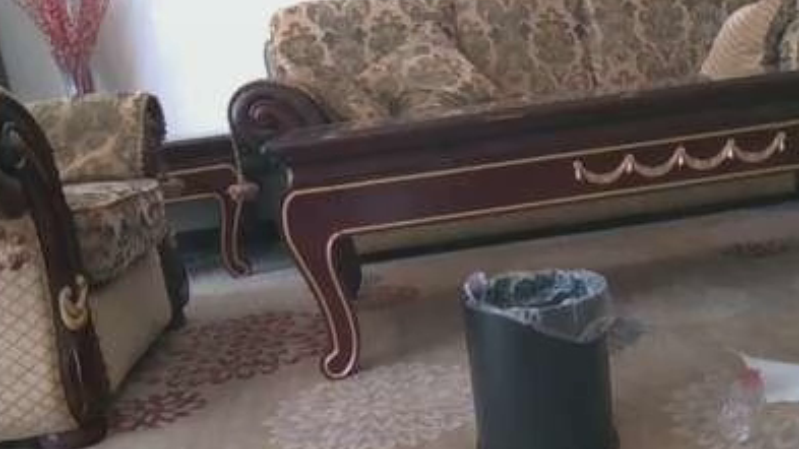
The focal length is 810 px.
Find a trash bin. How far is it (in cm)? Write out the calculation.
Location: (535, 324)
Edges: (473, 376), (609, 371)
Apparent size = √((609 − 473)² + (376 − 371)²) = 136 px
Actual size ≈ 20.0 cm
Depth = focal length × actual size / apparent size = 810 × 20.0 / 136 = 119.1 cm
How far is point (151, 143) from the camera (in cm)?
220.1
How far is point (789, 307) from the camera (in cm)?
179.8
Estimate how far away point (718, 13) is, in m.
3.25
